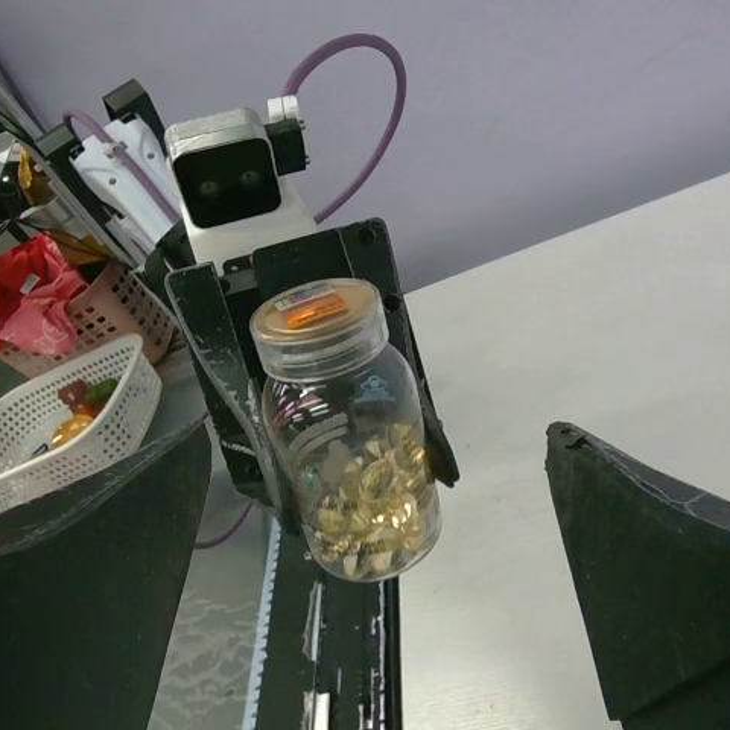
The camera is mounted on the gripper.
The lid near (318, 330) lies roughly three centimetres from the fingertips.
